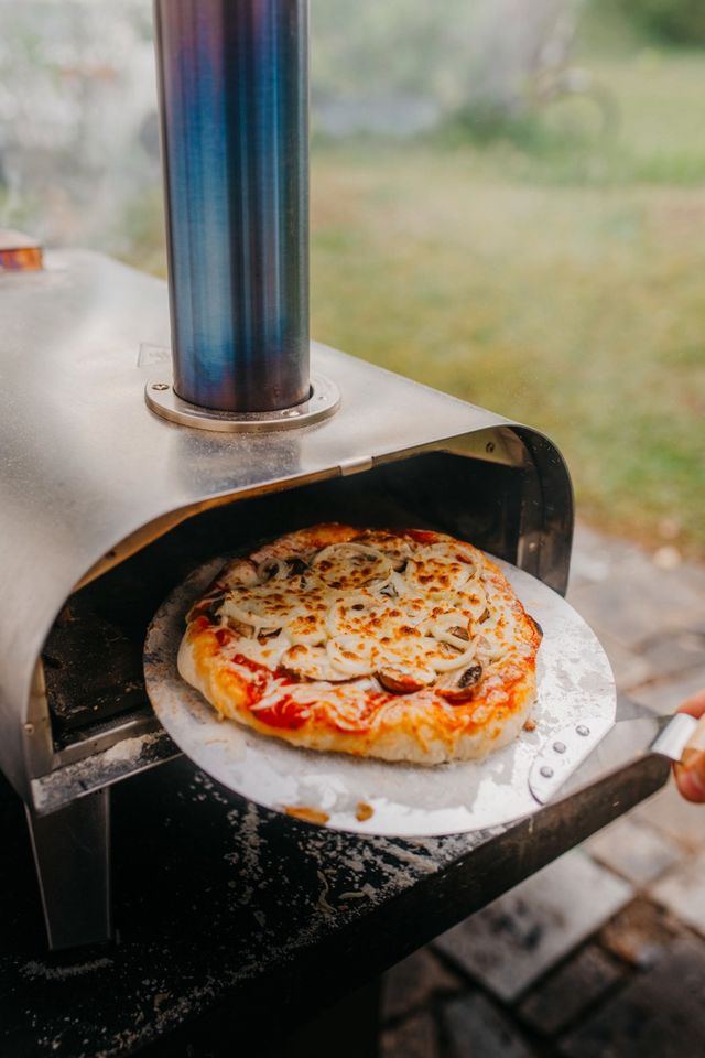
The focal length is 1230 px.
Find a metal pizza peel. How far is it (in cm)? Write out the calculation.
Pixel: (382, 781)
Opposite edges: (171, 735), (610, 729)
Apparent size = sqrt((610 - 171)**2 + (735 - 729)**2) = 439 px
True size ~ 27.7 cm
Distance = focal length * true size / apparent size = 1230 * 27.7 / 439 = 77.6 cm
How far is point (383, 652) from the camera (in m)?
0.841
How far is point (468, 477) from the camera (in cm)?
97.8
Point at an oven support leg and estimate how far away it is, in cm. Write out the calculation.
Pixel: (75, 871)
Opposite edges: (74, 801), (76, 946)
Apparent size = sqrt((76 - 74)**2 + (946 - 801)**2) = 145 px
True size ~ 9.2 cm
Distance = focal length * true size / apparent size = 1230 * 9.2 / 145 = 78.0 cm
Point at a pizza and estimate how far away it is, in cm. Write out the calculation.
Pixel: (366, 646)
Opposite edges: (187, 626), (534, 662)
Apparent size = sqrt((534 - 187)**2 + (662 - 626)**2) = 349 px
True size ~ 24.0 cm
Distance = focal length * true size / apparent size = 1230 * 24.0 / 349 = 84.6 cm
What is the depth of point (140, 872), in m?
0.850
